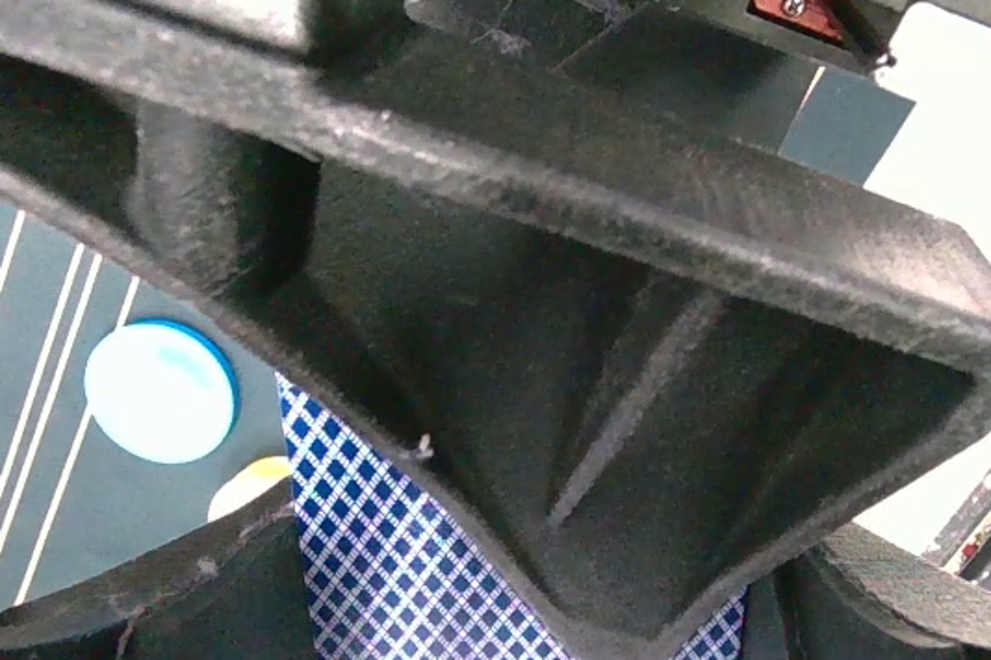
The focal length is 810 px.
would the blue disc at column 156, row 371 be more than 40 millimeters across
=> yep
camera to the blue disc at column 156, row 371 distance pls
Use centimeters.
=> 26.8 centimeters
